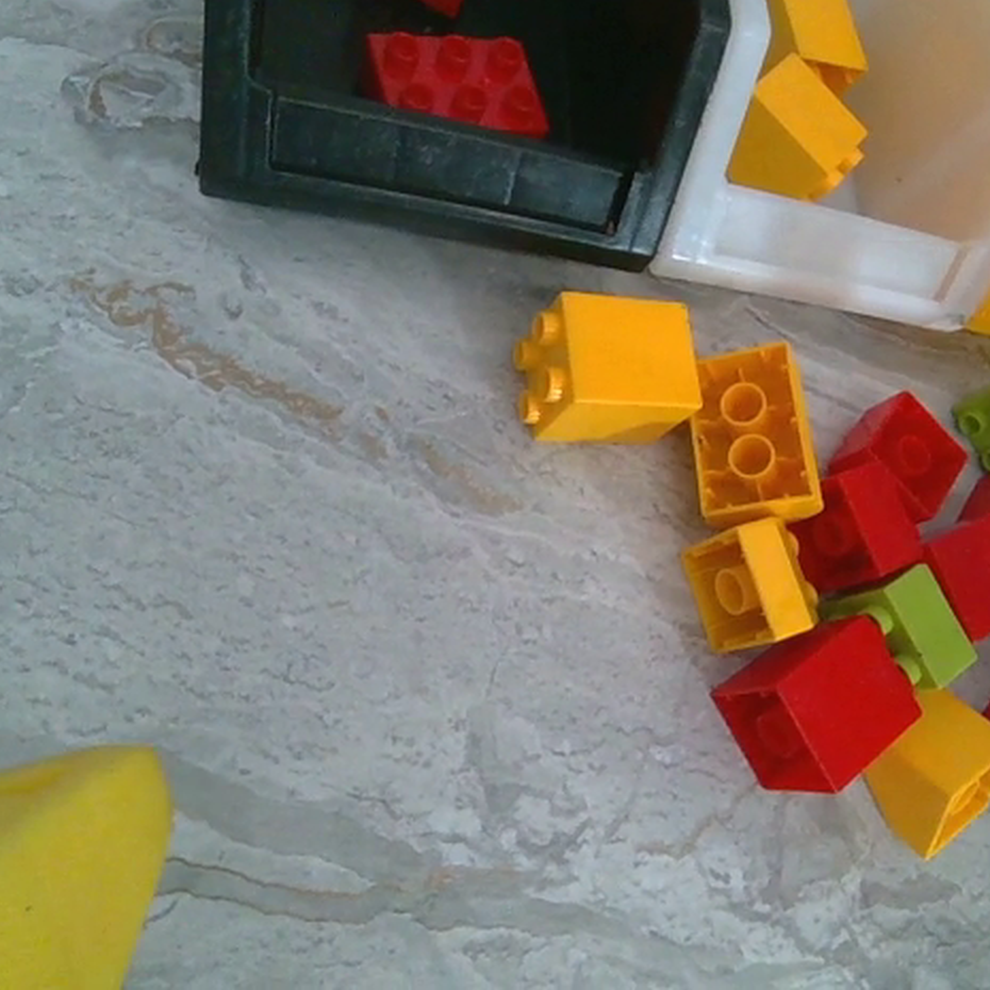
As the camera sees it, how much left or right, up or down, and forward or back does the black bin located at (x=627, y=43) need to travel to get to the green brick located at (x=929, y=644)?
0.085 m to the right, then 0.173 m down, then 0.006 m back
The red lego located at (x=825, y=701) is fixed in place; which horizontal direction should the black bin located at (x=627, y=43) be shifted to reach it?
right
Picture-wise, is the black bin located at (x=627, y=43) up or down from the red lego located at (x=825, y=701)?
up
